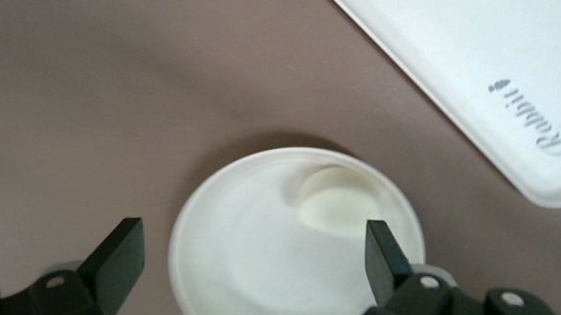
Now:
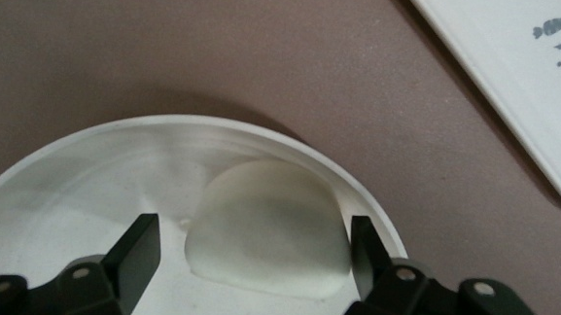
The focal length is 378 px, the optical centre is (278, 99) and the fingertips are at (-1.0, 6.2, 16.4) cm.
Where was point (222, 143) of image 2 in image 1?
[309, 159]
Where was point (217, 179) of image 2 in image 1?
[310, 179]
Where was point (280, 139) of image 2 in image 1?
[341, 157]
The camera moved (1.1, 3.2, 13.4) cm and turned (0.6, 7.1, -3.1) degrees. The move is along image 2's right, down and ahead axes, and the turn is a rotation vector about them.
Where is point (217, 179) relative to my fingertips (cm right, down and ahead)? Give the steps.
Match in image 1: (310, 179)
Lens distortion: small
Corrected for the turn = (310, 179) rotated by (-0.6, -7.1, 3.1) degrees = (259, 183)
Shift in x = 259 − 217 = 42 px
Pixels from centre = 259 − 278 = -19 px
Depth = (focal length × move right − pixels from centre × move ahead) / shift = (378 × 1.1 − (-19) × 13.4) / 42 = (415.8 − (-254.6)) / 42 = 670.4 / 42 = 16.0 cm
Right of the camera = (x − centre x) × depth / focal length = (217 − 278) × 16.0 / 378 = -2.6 cm
Down from the camera = (y − centre y) × depth / focal length = (179 − 99) × 16.0 / 378 = 3.4 cm
From the fingertips = (right, down, depth) − fingertips = (-2.6, 3.4, 16.0) − (-1.0, 6.2, 16.4) = (-1.6, -2.8, -0.4) cm
Would the fingertips close on that exact spot? no
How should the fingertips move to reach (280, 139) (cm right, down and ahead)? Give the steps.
Match in image 1: (341, 157)
Lens distortion: small, but the shift is too small to rely on once the turn is undone
Estimated depth ≈ 14.6 cm
Right of the camera = (x − centre x) × depth / focal length = (280 − 278) × 14.6 / 378 = 0.1 cm
Down from the camera = (y − centre y) × depth / focal length = (139 − 99) × 14.6 / 378 = 1.5 cm
From the fingertips = (right, down, depth) − fingertips = (0.1, 1.5, 14.6) − (-1.0, 6.2, 16.4) = (1.1, -4.7, -1.8) cm
Would the fingertips close on that exact spot? no
